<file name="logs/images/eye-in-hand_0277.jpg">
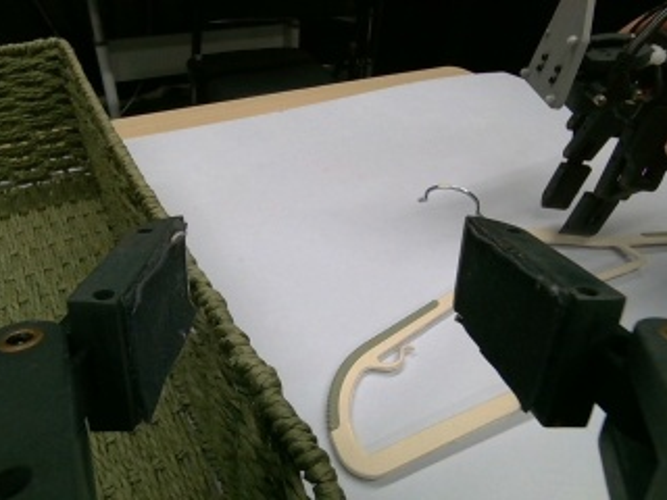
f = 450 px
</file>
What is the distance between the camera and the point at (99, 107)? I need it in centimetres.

23.9

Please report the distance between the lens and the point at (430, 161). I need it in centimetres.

47.7

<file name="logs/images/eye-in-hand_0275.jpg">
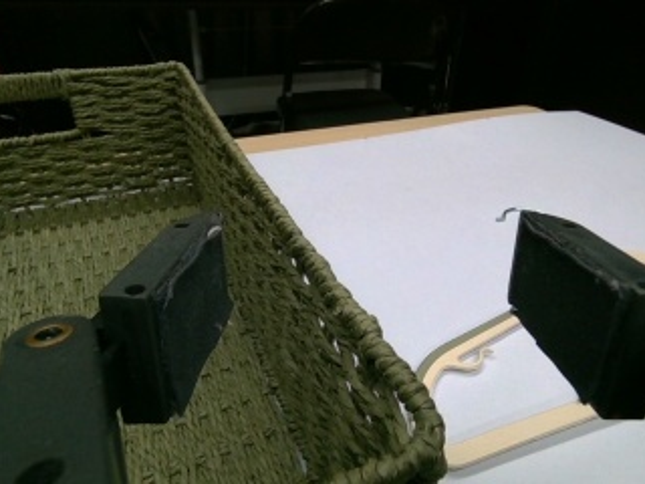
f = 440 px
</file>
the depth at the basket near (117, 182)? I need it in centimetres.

40.8

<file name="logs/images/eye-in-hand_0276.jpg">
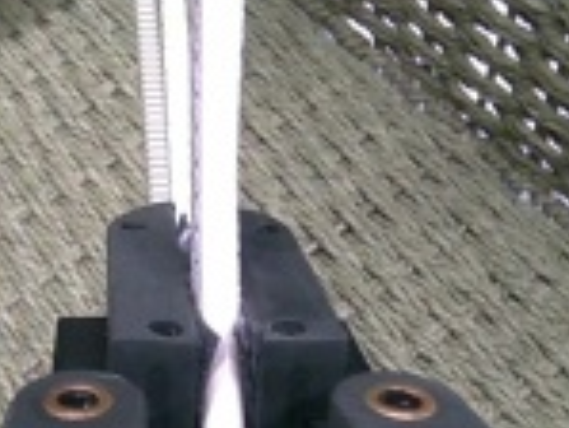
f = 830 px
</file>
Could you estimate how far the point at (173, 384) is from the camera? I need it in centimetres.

8.3

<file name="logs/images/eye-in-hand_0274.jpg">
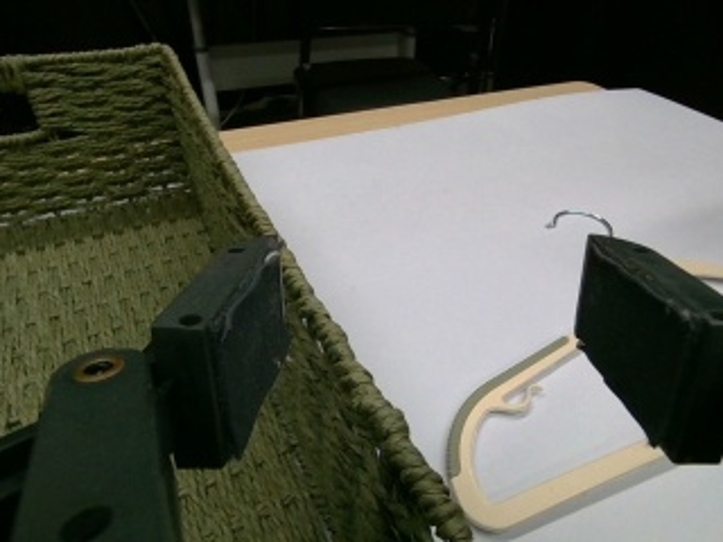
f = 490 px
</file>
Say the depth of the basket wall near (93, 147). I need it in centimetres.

37.0

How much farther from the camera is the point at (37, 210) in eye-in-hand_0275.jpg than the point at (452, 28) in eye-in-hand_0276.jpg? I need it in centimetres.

11.5

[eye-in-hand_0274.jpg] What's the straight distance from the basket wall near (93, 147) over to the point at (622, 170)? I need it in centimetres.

47.0

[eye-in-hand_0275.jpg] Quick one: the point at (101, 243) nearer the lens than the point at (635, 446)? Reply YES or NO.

NO

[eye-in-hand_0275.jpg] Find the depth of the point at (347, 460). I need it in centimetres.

14.8

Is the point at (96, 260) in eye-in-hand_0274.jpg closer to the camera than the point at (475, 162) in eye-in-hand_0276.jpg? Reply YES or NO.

NO

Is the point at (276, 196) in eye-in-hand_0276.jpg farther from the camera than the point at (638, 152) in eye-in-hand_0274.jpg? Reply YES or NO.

NO

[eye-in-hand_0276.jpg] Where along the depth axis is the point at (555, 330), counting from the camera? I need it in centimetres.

26.1

